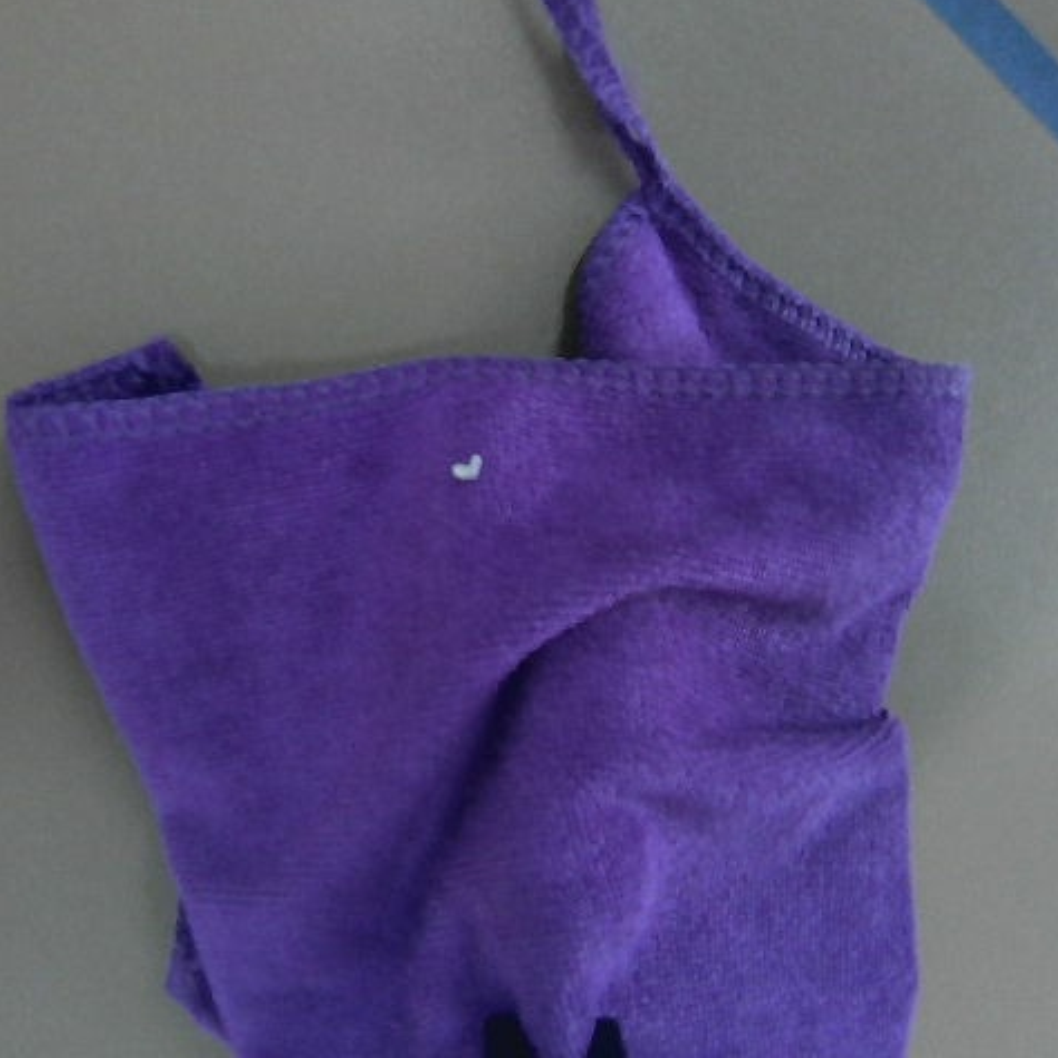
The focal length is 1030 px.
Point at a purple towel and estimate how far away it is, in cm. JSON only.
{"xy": [485, 726], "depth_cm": 16.6}
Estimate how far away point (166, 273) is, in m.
0.172
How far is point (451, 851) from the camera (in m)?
0.165
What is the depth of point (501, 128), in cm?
17.8
